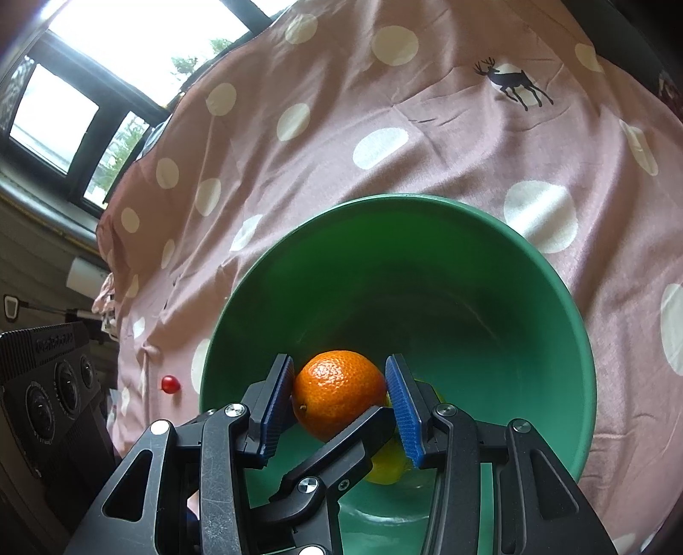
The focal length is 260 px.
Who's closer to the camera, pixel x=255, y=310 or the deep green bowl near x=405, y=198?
the deep green bowl near x=405, y=198

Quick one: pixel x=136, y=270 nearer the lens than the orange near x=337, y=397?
no

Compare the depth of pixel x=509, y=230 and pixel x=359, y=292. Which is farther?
pixel x=359, y=292

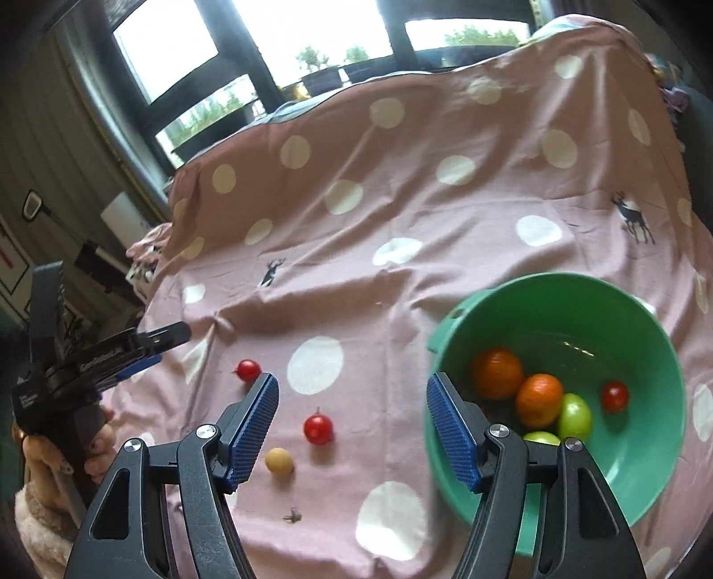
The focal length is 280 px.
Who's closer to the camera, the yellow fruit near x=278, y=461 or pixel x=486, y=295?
pixel x=486, y=295

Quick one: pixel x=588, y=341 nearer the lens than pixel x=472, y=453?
no

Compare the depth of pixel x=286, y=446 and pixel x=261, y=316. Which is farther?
pixel x=261, y=316

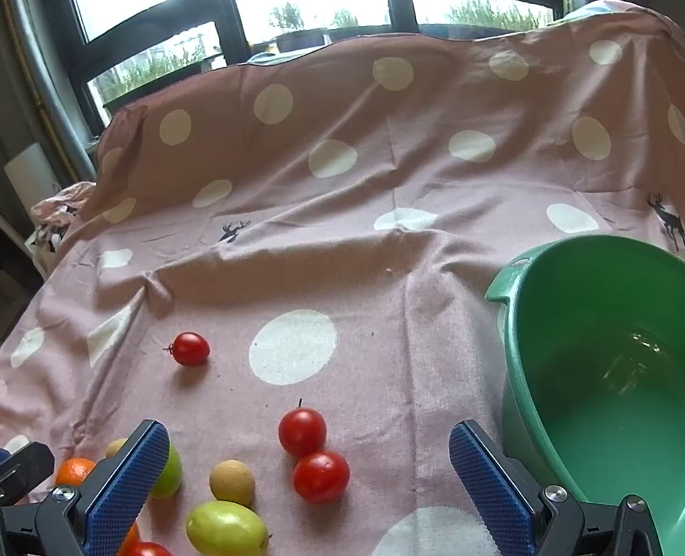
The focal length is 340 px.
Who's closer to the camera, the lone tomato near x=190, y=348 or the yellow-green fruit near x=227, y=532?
the yellow-green fruit

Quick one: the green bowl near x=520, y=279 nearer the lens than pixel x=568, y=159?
yes

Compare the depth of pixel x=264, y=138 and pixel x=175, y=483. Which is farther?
pixel x=264, y=138

